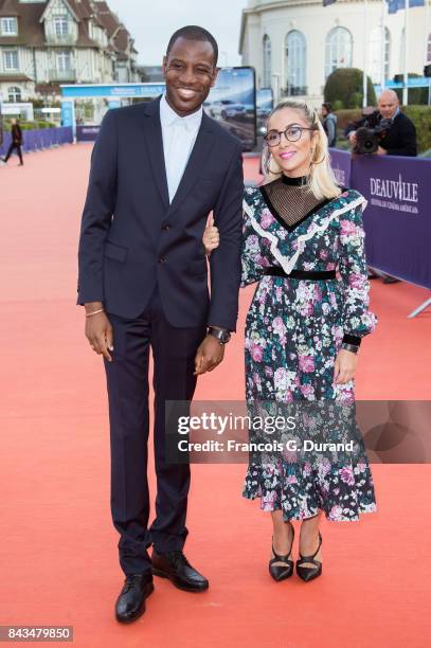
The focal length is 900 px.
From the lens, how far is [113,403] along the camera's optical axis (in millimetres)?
3430

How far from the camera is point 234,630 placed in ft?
11.0

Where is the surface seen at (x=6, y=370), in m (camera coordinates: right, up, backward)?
(-1.61, -0.35, -6.95)

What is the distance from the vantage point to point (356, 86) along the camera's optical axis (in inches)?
1869

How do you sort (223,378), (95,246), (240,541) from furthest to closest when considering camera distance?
(223,378) → (240,541) → (95,246)

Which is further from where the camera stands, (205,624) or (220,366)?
(220,366)

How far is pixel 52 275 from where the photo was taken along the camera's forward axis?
1111 cm

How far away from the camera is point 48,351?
7500 mm

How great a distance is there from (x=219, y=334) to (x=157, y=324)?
9.3 inches

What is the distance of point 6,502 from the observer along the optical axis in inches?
178

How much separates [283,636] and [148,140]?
1869 mm

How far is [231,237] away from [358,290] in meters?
0.52

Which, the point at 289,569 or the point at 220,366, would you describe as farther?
the point at 220,366

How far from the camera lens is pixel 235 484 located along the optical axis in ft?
15.6

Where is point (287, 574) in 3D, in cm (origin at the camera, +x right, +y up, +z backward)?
(30, -103, -373)

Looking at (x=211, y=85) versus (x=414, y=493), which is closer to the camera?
(x=211, y=85)

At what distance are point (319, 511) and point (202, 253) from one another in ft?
3.81

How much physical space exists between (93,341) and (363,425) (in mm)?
2598

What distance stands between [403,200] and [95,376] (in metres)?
3.75

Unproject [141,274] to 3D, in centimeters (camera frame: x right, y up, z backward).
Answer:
(-27, 18, -329)

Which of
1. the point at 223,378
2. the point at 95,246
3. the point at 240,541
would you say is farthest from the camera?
the point at 223,378

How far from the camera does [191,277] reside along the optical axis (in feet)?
11.0

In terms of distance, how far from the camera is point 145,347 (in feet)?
11.1
